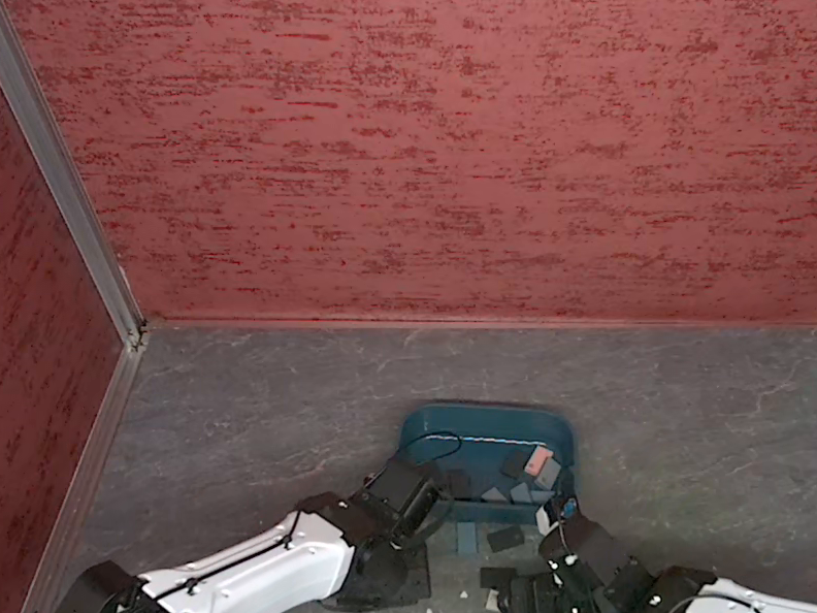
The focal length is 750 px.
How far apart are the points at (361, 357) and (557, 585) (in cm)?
60.1
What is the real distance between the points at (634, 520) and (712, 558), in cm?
11.1
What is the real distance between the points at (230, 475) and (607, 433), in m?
0.546
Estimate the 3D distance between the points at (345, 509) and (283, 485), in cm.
41.6
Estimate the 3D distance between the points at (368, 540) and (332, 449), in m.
0.455
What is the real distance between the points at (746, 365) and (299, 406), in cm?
70.5
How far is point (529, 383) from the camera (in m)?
1.161
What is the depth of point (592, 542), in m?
0.677
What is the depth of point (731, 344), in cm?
122.1
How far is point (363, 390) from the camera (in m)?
1.154
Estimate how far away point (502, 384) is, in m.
1.159
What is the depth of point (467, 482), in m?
1.032
